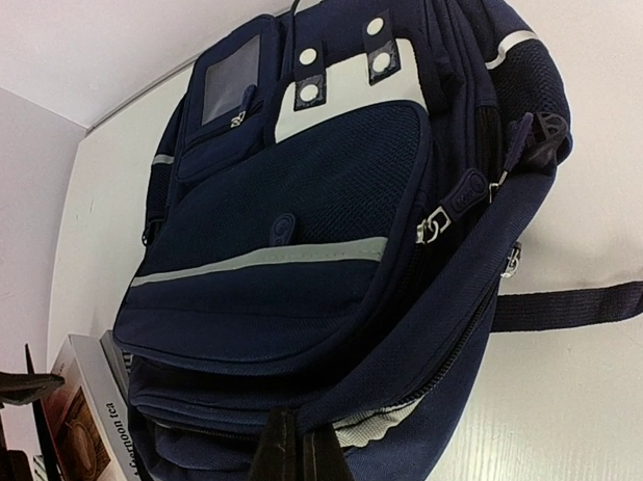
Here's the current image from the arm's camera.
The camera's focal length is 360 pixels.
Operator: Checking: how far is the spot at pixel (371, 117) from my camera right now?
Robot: approx. 175 mm
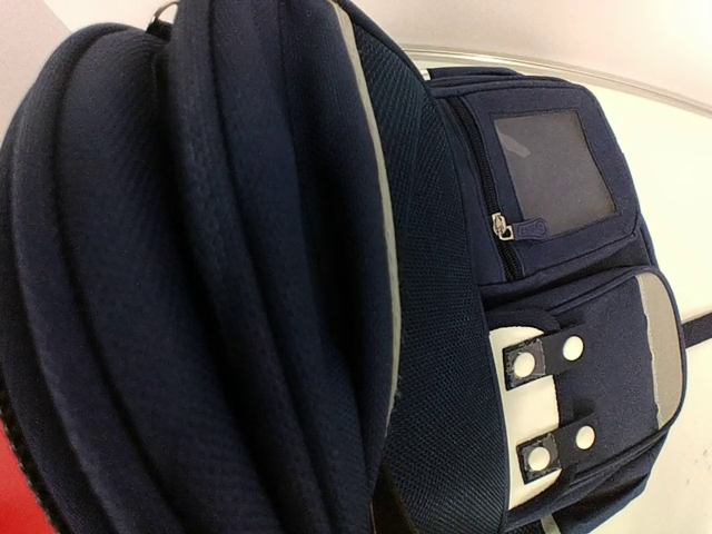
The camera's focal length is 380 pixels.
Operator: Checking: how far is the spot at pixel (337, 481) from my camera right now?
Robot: approx. 60 mm
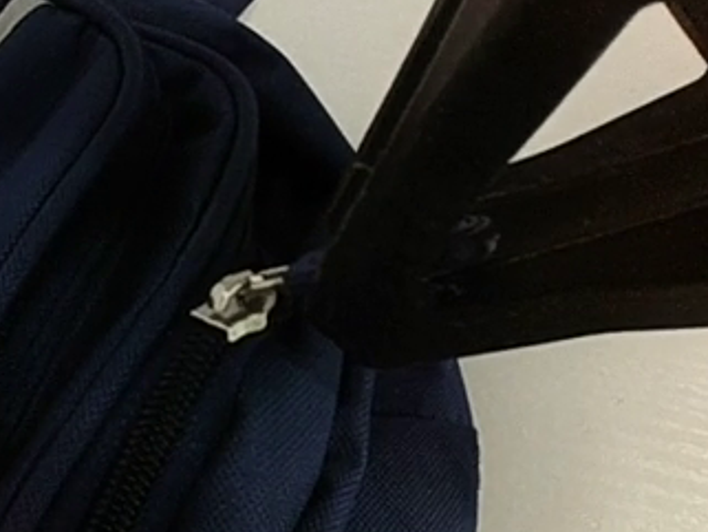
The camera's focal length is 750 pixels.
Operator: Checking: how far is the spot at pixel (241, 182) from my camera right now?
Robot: approx. 142 mm
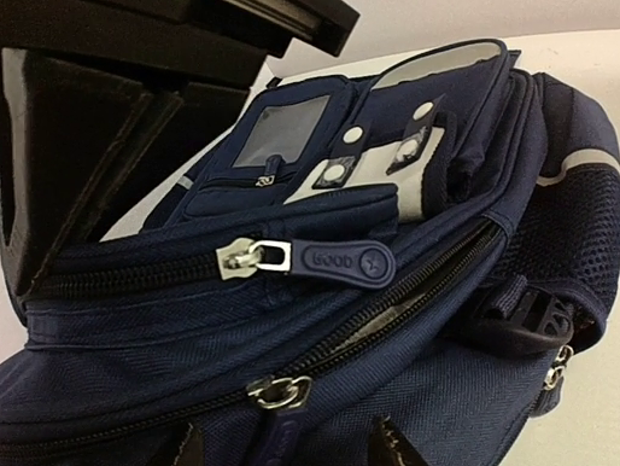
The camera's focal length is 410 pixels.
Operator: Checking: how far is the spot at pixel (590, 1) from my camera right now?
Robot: approx. 336 mm
